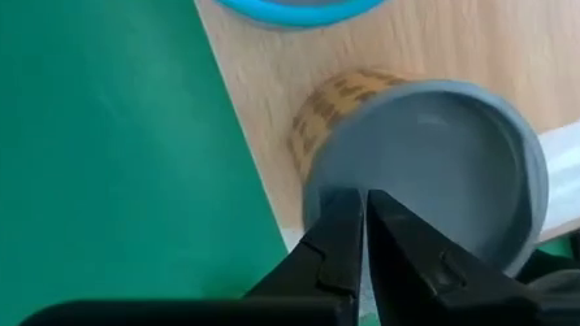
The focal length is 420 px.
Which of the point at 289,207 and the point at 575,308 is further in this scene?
the point at 289,207

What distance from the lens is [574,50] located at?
156 millimetres

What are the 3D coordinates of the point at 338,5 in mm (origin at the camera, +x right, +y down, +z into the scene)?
(11, -35, 91)

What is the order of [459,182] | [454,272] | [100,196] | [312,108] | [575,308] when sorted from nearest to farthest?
[575,308]
[454,272]
[459,182]
[312,108]
[100,196]

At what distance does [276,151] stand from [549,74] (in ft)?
0.372

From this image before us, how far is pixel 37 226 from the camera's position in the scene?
0.908 feet

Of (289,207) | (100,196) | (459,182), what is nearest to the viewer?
(459,182)

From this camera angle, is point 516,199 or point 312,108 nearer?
point 516,199

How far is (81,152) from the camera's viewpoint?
26.6 cm

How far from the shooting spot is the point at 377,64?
15.5 cm

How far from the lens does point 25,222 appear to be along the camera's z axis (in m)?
0.275

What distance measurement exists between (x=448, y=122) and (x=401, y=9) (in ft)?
0.191

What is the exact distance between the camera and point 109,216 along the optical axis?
27.9 centimetres

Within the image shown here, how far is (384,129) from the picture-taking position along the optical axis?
11.3 centimetres

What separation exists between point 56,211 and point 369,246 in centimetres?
24.4

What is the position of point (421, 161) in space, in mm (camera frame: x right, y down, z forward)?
(38, 0, 117)

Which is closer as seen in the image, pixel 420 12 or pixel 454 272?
pixel 454 272

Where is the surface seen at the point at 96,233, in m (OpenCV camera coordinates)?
(-0.121, 0.044, 0.281)

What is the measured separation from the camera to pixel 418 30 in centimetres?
15.2

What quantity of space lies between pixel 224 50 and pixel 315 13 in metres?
0.065

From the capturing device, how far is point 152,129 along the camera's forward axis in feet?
0.872

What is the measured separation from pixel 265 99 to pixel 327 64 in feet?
0.085

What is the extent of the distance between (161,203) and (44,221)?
0.070m
